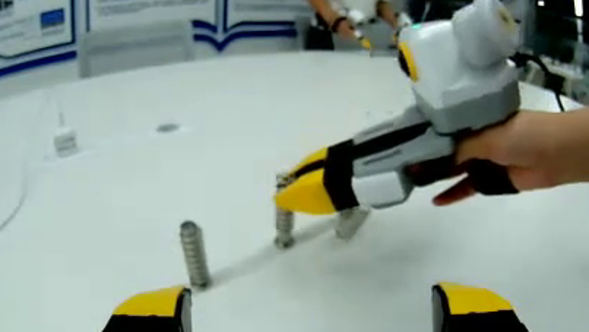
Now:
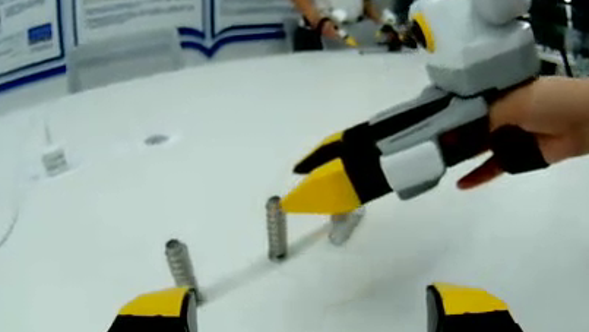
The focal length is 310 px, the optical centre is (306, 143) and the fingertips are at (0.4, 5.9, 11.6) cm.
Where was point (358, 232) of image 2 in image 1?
[362, 228]
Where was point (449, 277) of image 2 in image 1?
[451, 276]
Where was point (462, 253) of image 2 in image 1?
[461, 254]
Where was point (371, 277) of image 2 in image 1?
[374, 271]
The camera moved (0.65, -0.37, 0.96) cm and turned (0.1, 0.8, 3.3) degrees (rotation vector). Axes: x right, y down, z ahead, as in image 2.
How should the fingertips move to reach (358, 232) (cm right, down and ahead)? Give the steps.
Match in image 1: (362, 228)
Lens distortion: small
Without the rotation = (362, 228) rotated by (-0.1, -0.8, -3.3) degrees = (362, 225)
Shift in y = 225 - 232 = -7 px, too small to triangulate
Estimated depth: about 27.8 cm
Right of the camera: about 4.8 cm
Down from the camera: about 8.3 cm
From the fingertips = (right, down, depth) - fingertips = (4.8, 8.3, 27.8) - (0.4, 5.9, 11.6) = (4.4, 2.4, 16.2) cm
If I closed now, would that point be between the fingertips? no
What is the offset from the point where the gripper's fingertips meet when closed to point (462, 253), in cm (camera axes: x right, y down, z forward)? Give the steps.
Match in image 1: (461, 254)
Lens distortion: too large to triangulate
Estimated depth: about 24.4 cm
Right of the camera: about 14.2 cm
Down from the camera: about 10.0 cm
From the fingertips = (right, down, depth) - fingertips = (14.2, 10.0, 24.4) - (0.4, 5.9, 11.6) = (13.8, 4.1, 12.8) cm
If I closed now, would that point be between the fingertips? no
